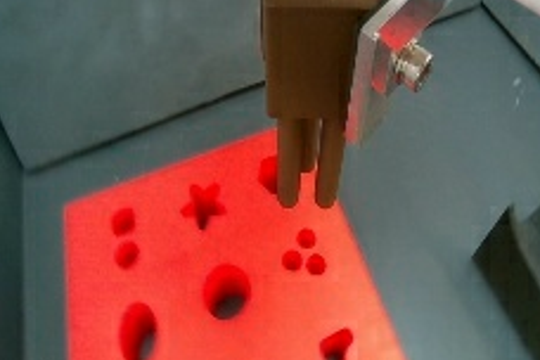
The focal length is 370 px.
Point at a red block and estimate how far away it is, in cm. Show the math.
Location: (207, 313)
Edges: (67, 292), (375, 292)
Span in the image = 375 − 67 = 308 px
Physical span ≈ 24.3 cm
Depth = focal length × physical span / span in the image = 370 × 24.3 / 308 = 29.2 cm
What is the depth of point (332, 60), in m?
0.128
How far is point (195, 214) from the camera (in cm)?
34.0
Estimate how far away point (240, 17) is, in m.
0.444
